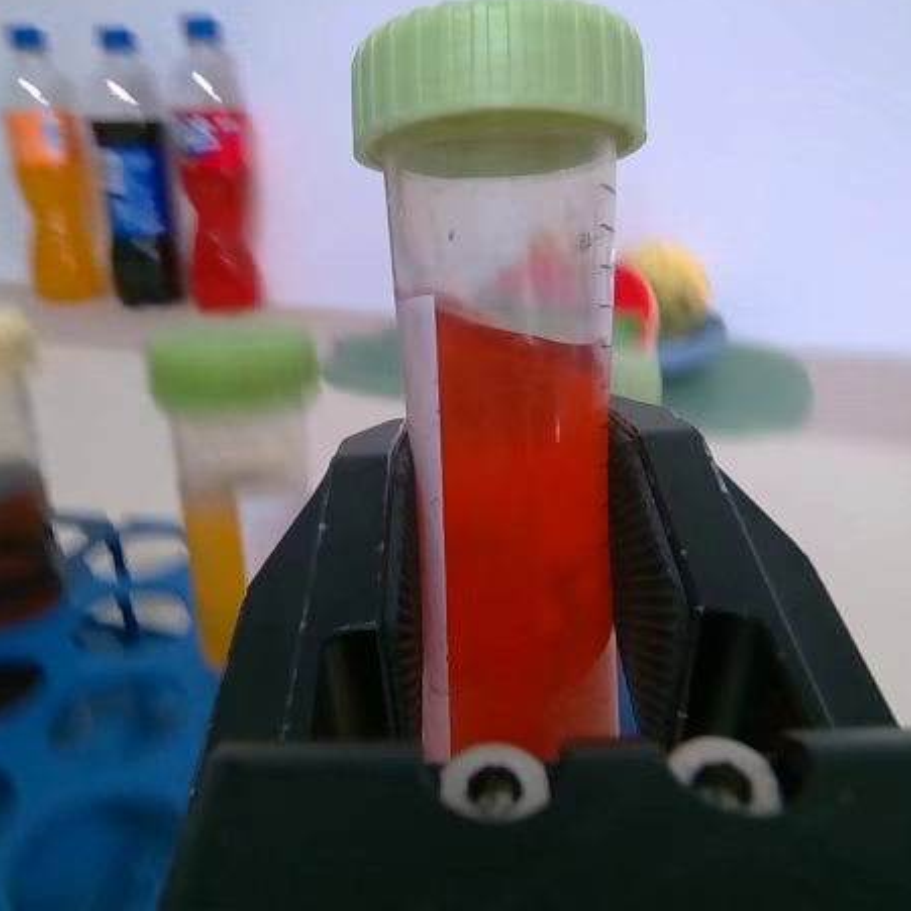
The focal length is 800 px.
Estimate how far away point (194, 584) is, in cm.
17.5
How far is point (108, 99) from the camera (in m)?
0.70
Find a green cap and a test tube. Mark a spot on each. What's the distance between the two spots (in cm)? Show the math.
Green cap: pixel (493, 53), depth ≈ 7.5 cm
Test tube: pixel (497, 108), depth ≈ 7.5 cm
Offset in the image plane ≈ 0.5 cm
Depth offset = 7.5 − 7.5 = 0.0 cm
Distance = √(offset in the image plane² + depth offset²) = √(0.5² + 0.0²) = 0.5 cm
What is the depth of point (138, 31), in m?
0.71
